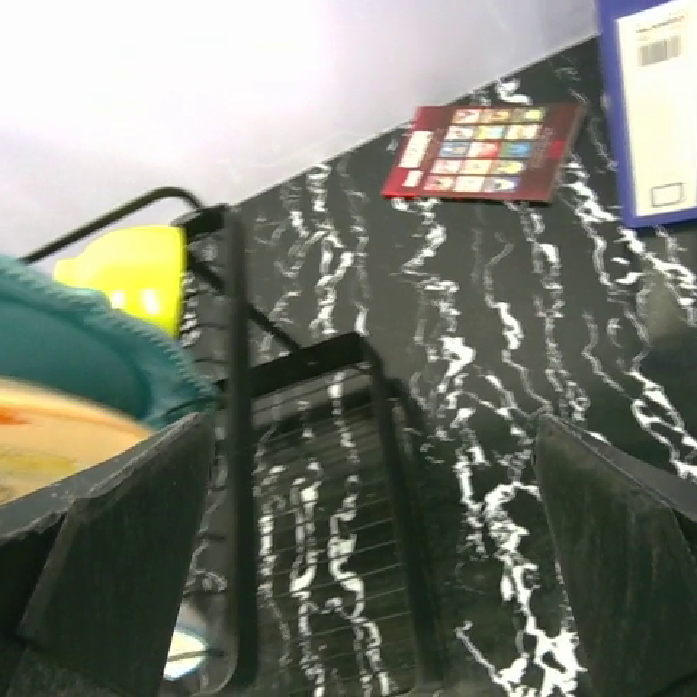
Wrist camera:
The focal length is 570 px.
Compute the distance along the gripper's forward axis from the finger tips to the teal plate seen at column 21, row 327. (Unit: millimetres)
Approximately 82 mm
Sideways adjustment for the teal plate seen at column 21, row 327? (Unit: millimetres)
Left: 147 mm
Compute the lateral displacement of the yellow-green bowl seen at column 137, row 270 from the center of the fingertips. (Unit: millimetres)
Left: 126 mm
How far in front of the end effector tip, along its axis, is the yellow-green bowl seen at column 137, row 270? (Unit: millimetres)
Approximately 151 mm
